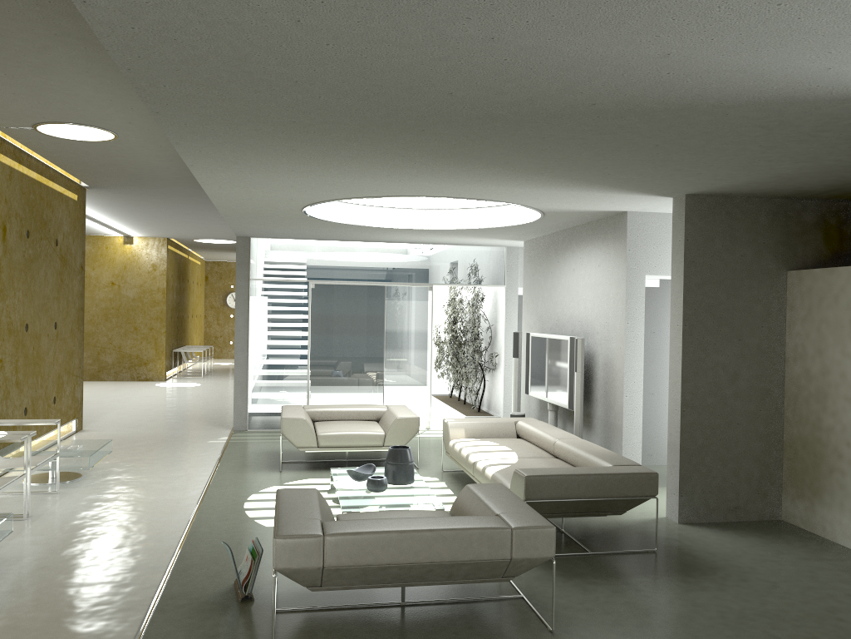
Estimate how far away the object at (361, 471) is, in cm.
650.5
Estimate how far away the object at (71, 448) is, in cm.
713.2
